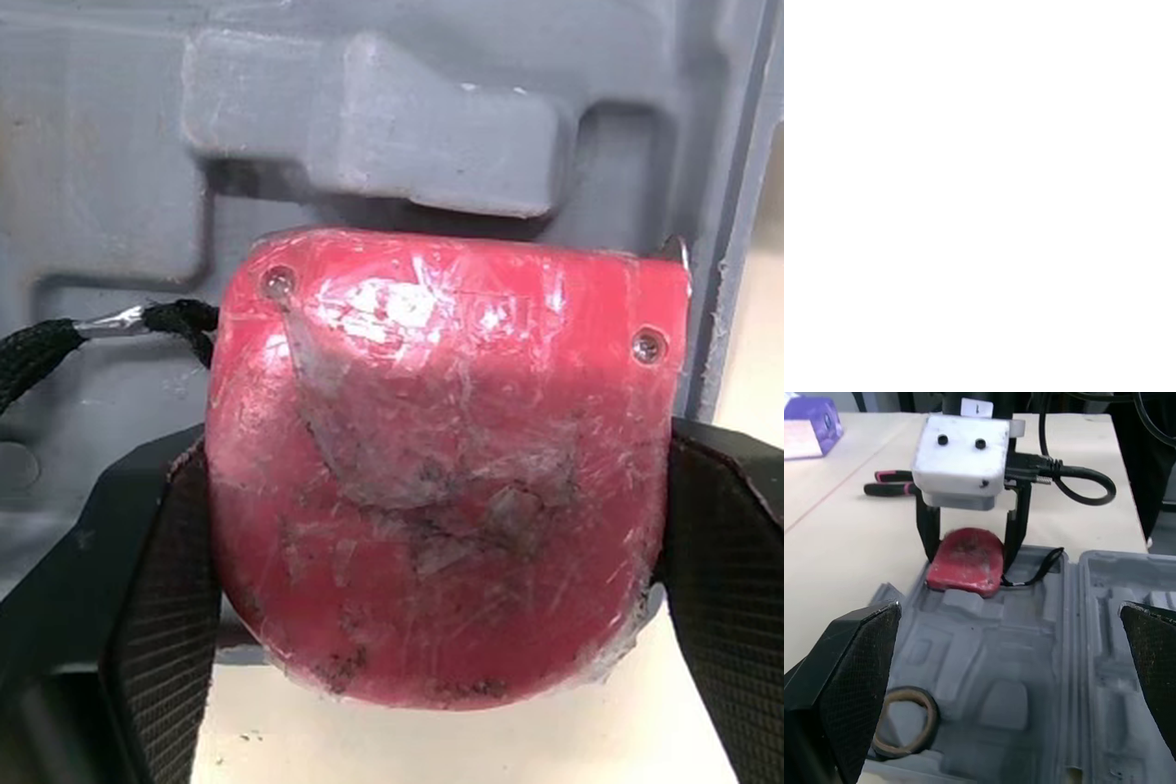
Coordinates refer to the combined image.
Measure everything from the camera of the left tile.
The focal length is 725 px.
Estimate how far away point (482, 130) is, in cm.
9.3
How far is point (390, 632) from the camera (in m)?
0.08
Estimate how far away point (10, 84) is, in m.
0.09
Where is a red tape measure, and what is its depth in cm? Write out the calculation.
Position in the image: (440, 493)
Edges: (413, 707), (459, 241)
Size in pixels = sqrt((459 - 413)**2 + (707 - 241)**2) = 468 px
Actual size ~ 5.5 cm
Distance = focal length * actual size / size in pixels = 725 * 5.5 / 468 = 8.5 cm
